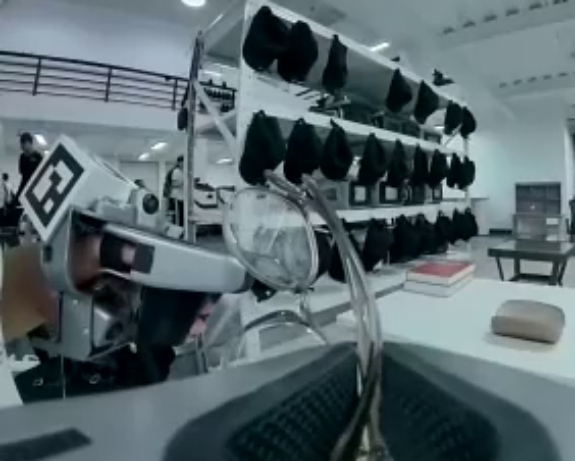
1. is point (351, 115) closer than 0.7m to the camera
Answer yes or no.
no
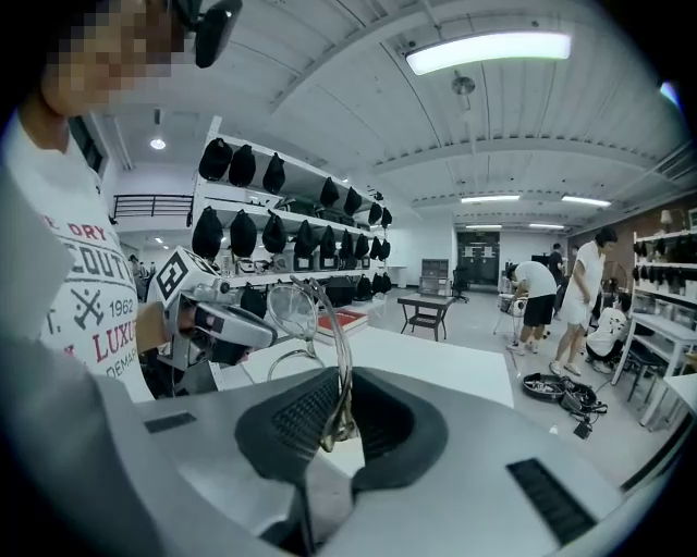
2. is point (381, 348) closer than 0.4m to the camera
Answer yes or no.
no
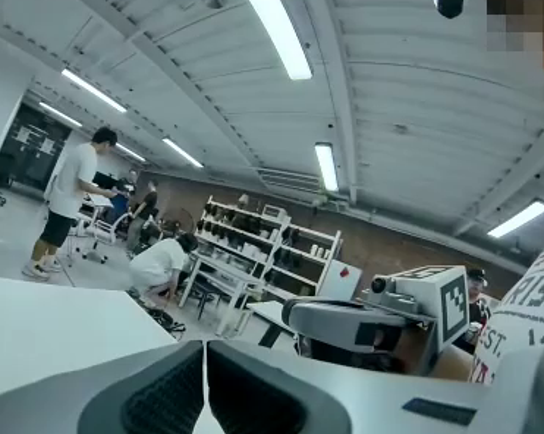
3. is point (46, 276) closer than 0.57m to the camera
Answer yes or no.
no
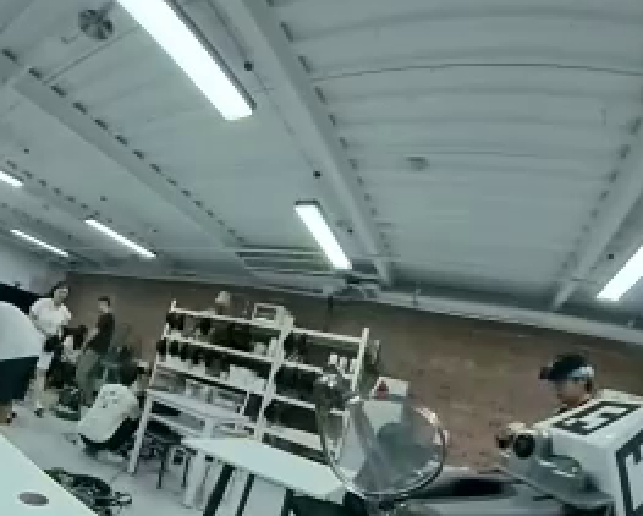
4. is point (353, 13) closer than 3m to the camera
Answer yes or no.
yes
